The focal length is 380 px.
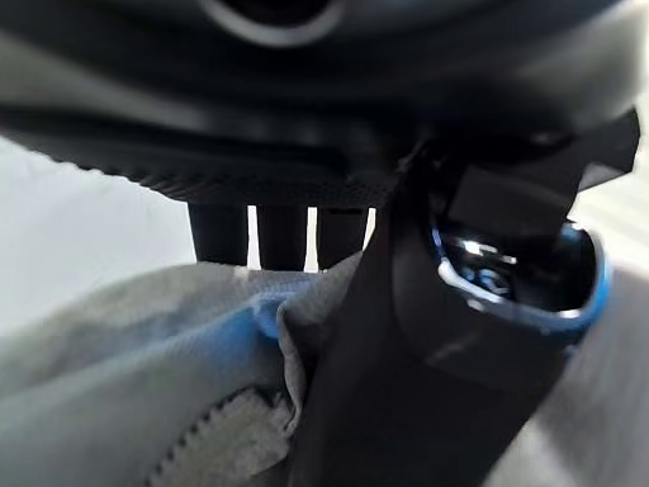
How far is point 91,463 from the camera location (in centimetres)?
9.6

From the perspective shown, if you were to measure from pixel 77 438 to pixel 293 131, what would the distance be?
0.095 metres

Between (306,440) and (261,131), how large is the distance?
0.066 m

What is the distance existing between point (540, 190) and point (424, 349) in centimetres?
3.3

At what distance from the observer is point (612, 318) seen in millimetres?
72

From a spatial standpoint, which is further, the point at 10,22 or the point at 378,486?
the point at 378,486

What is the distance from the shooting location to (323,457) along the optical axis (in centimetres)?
8.1

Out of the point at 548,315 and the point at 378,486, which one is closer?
the point at 548,315

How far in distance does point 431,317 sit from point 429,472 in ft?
0.117

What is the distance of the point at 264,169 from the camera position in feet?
0.227

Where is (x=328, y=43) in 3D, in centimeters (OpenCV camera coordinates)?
(0.1, -2.6, 5.1)

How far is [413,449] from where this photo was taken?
7.2cm

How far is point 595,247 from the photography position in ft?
0.216

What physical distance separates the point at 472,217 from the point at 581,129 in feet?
0.077

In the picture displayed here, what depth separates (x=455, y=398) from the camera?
64mm

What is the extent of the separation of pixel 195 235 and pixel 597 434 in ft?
0.378

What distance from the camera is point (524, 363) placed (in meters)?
0.059

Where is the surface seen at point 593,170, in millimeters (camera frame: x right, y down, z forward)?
(51, -14, 70)

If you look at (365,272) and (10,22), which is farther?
(365,272)

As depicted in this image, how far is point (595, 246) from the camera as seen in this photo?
0.216 ft

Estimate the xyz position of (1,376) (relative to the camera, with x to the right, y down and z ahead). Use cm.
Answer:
(-9.4, 3.9, 11.7)
